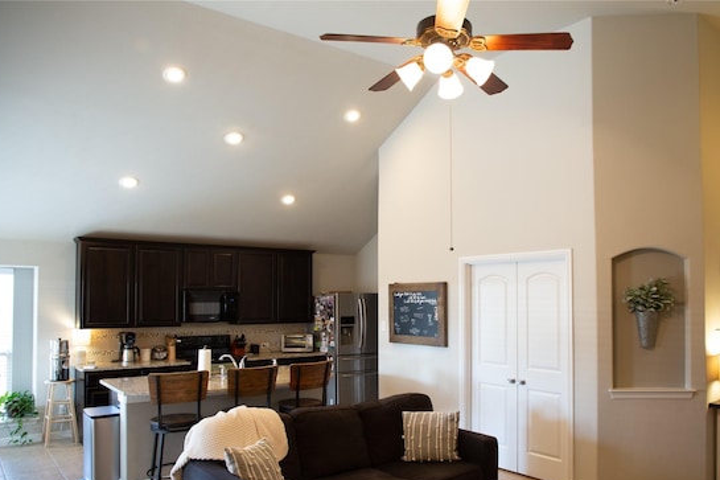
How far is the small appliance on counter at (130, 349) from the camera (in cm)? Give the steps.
Opposite edges: (128, 331), (129, 363)
True span: about 39.3 cm
Span in the image = sqrt((129 - 128)^2 + (363 - 331)^2) = 32 px
Focal length: about 590 px
Distance = focal length * true span / span in the image = 590 * 39.3 / 32 = 724.6 cm
